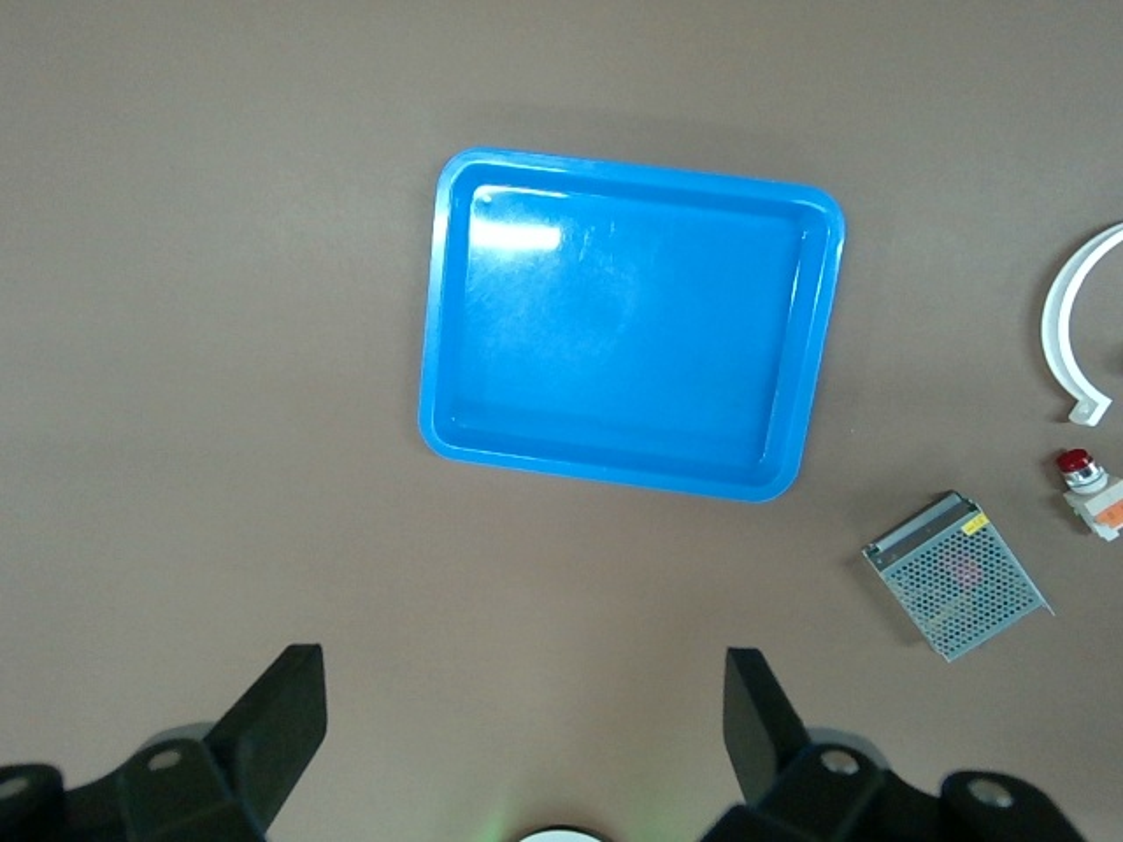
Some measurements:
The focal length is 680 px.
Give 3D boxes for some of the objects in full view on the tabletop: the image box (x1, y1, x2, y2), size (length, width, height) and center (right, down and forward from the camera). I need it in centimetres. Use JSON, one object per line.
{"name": "metal power supply", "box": [863, 491, 1051, 661], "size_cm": [12.6, 10.1, 3.9], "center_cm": [34.7, 13.8, 60.1]}
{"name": "blue plastic tray", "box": [419, 149, 844, 502], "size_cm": [33.0, 26.2, 3.0], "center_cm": [5.3, -7.9, 58.5]}

